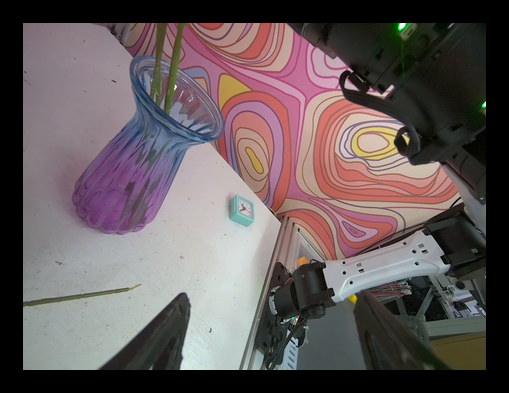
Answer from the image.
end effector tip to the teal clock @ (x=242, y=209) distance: 41cm
